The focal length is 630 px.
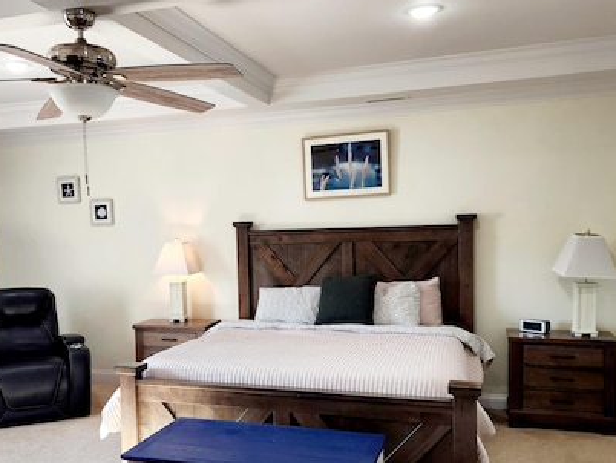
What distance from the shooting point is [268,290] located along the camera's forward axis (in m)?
5.01

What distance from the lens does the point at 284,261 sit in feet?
17.1

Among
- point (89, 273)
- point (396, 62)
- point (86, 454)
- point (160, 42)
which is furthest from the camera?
point (89, 273)

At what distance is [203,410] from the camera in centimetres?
329

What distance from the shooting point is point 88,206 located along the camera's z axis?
573 cm

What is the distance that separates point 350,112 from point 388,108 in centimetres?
30

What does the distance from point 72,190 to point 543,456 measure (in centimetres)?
441

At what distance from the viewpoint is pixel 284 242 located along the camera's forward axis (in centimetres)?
523

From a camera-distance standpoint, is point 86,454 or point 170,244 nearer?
point 86,454

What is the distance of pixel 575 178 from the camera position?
480cm

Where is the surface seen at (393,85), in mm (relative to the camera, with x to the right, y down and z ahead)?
(581, -1018, 4590)

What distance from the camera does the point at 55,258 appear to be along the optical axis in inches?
229

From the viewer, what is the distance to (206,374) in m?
3.39

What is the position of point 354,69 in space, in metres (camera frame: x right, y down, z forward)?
(0.32, -1.14, 4.61)

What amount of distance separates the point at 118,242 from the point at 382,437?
360 cm

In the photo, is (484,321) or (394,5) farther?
(484,321)

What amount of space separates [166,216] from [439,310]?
248cm

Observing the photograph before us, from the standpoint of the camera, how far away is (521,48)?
4.33 m

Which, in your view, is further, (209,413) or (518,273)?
(518,273)

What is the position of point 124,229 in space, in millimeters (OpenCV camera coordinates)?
(-1685, -22, 5661)

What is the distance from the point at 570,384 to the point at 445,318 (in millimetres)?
955

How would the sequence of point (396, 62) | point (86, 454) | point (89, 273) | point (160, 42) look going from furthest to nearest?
point (89, 273) > point (396, 62) > point (86, 454) > point (160, 42)

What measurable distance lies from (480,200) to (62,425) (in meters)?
3.56
